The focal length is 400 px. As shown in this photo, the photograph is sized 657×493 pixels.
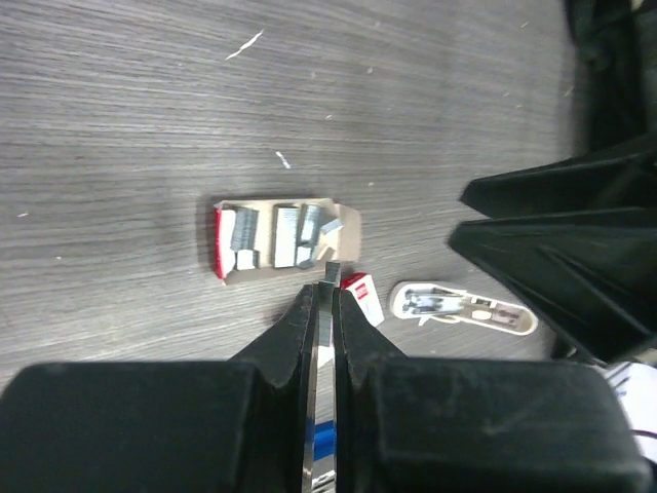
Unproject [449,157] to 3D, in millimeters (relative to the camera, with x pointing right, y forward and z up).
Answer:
(93, 310, 70)

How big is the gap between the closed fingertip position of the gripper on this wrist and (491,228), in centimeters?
7.4

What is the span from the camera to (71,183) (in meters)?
0.170

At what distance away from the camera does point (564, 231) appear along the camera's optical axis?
0.151m

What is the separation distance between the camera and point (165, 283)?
203 mm

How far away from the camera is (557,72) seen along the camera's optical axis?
375 mm

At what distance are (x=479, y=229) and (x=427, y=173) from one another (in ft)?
0.466

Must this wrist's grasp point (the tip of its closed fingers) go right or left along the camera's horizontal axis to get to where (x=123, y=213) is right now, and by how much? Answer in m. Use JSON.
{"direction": "left", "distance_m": 0.092}

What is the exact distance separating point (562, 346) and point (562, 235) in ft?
1.451

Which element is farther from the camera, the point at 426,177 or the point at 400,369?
the point at 426,177

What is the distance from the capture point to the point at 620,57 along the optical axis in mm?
359

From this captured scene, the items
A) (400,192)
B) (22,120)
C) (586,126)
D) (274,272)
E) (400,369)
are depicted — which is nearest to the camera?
(400,369)

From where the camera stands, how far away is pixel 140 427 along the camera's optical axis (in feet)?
0.102

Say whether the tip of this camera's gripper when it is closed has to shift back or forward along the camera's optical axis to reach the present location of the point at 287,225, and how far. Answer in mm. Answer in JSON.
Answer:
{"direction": "forward", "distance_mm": 81}

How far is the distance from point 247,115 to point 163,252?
0.082m

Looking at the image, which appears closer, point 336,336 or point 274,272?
point 336,336

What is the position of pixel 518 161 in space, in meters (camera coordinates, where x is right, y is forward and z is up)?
(0.175, 0.367, 0.079)

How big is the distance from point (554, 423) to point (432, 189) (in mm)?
287

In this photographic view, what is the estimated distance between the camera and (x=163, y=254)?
0.654 ft

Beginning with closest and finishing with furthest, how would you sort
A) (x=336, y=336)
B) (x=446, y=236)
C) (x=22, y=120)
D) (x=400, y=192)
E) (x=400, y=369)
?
(x=400, y=369) → (x=336, y=336) → (x=22, y=120) → (x=400, y=192) → (x=446, y=236)

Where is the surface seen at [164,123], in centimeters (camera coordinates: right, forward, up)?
(-7.7, 18.7, 5.8)

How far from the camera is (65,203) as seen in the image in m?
0.170

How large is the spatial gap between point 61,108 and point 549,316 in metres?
0.221

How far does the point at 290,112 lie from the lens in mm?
223

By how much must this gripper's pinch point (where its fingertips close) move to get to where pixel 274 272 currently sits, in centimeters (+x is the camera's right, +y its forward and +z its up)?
(-3.0, 9.0, 0.2)

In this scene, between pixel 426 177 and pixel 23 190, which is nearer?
pixel 23 190

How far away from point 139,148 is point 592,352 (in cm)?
21.4
